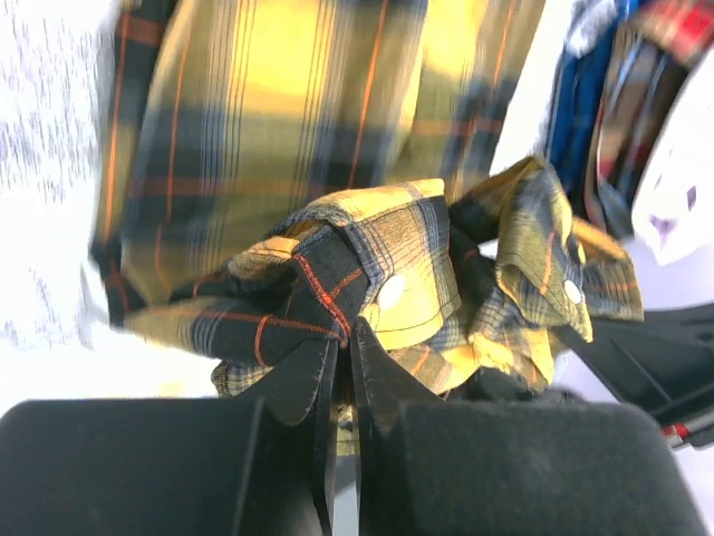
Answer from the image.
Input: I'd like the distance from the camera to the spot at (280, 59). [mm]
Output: 223 millimeters
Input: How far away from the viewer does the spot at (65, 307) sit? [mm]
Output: 225 millimeters
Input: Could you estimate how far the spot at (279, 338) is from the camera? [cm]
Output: 12.4 centimeters
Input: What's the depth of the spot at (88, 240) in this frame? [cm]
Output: 21.7 centimeters
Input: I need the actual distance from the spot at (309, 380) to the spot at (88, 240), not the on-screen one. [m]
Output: 0.180 meters
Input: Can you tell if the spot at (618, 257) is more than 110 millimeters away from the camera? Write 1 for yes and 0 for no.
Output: 1
